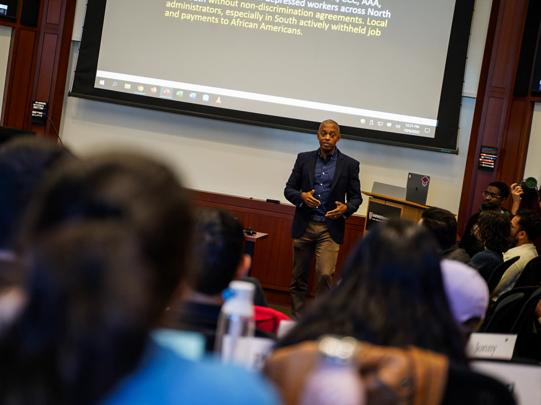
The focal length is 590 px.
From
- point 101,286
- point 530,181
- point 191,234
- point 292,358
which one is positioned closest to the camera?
point 101,286

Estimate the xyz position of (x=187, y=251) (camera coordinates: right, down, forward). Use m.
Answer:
(-0.11, 0.06, 0.76)

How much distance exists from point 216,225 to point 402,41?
504 cm

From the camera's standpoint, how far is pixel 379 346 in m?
1.17

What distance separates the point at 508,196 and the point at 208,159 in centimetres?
323

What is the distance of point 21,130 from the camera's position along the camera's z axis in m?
4.64

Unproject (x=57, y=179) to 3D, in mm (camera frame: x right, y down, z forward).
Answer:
(-260, -28, 723)

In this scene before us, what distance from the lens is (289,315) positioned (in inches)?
219

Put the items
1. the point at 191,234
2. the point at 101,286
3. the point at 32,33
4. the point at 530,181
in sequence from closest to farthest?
the point at 101,286 → the point at 191,234 → the point at 530,181 → the point at 32,33

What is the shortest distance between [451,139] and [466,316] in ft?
14.5

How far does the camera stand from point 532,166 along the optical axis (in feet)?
20.3

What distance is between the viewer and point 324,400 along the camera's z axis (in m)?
0.86

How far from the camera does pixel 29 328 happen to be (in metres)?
0.65

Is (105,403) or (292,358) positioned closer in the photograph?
(105,403)

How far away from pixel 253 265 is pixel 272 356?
5.09 meters

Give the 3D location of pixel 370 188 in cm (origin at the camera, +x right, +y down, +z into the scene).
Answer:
(110, -15, 648)

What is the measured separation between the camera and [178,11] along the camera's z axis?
6363 millimetres

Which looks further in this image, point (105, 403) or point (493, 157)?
point (493, 157)

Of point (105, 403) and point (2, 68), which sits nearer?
point (105, 403)

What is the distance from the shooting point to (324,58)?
6.26 m

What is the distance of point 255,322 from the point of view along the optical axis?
1.81 m

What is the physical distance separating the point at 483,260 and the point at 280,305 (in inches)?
108

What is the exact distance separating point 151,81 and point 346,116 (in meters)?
2.15
